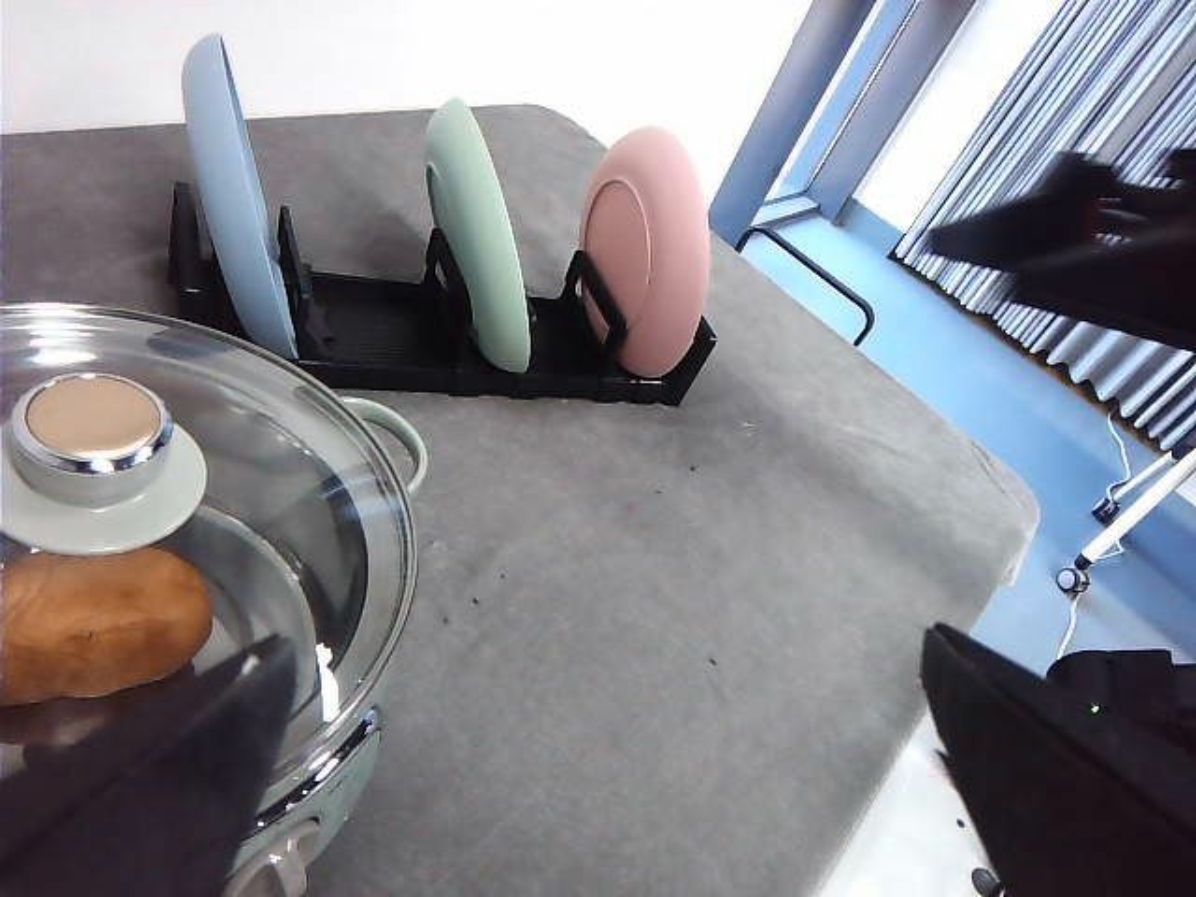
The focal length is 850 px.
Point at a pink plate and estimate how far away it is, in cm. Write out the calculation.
Location: (640, 271)
Opposite edges: (638, 130), (654, 376)
Apparent size = √((654 − 638)² + (376 − 130)²) = 247 px
Physical size ≈ 19.4 cm
Depth = focal length × physical size ÷ apparent size = 850 × 19.4 ÷ 247 = 66.8 cm
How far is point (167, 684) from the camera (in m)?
0.377
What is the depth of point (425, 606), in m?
0.516
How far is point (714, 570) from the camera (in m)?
0.637
